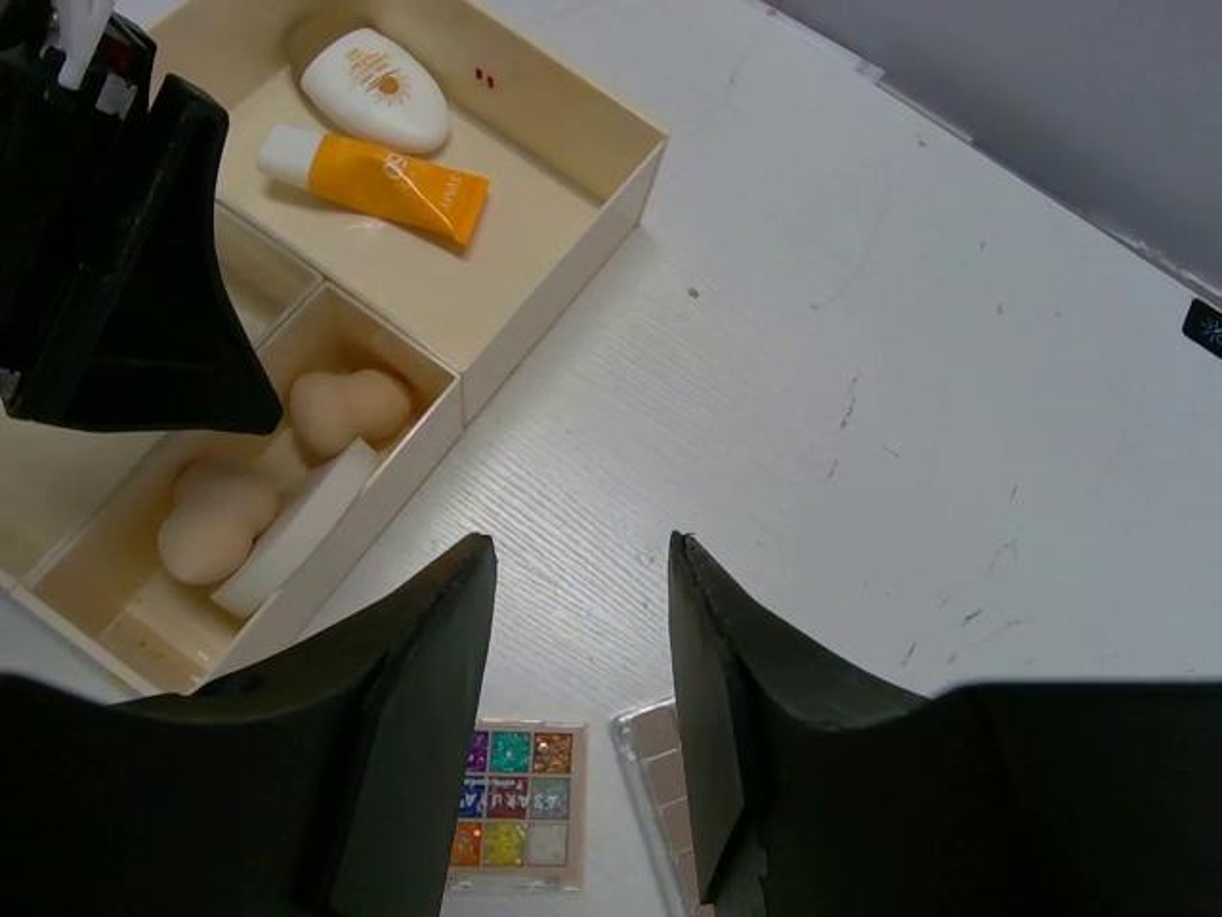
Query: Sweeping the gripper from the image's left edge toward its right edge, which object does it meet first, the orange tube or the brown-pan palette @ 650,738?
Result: The orange tube
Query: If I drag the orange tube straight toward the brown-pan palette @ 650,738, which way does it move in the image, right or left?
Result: Right
